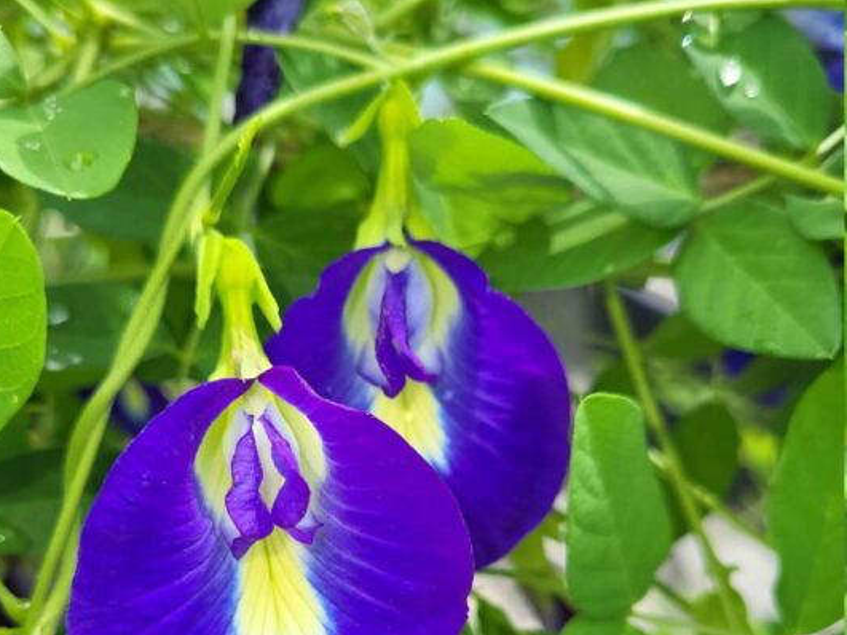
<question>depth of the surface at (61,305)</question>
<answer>10.9 in</answer>
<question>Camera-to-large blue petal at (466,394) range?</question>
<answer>10.3 in</answer>
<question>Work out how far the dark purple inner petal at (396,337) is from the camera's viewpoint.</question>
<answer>10.0 in</answer>
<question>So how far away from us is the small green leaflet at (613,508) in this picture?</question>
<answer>9.7 in</answer>
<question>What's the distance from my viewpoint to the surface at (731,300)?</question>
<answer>10.6 in</answer>
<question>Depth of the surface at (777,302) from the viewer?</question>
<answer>10.5 in</answer>
